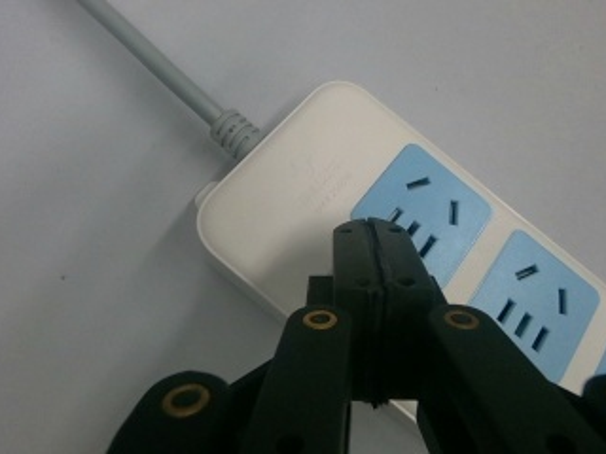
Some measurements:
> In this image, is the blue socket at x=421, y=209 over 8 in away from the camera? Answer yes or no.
no
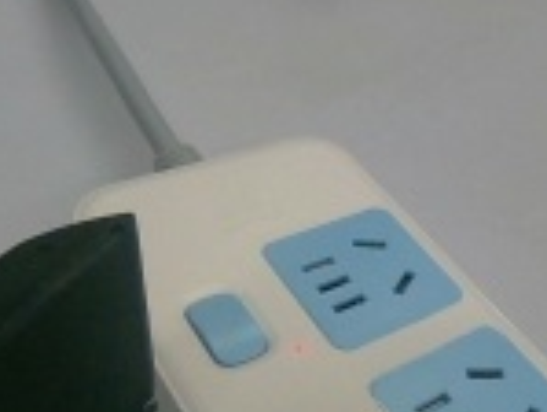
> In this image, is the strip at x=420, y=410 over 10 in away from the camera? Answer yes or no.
no
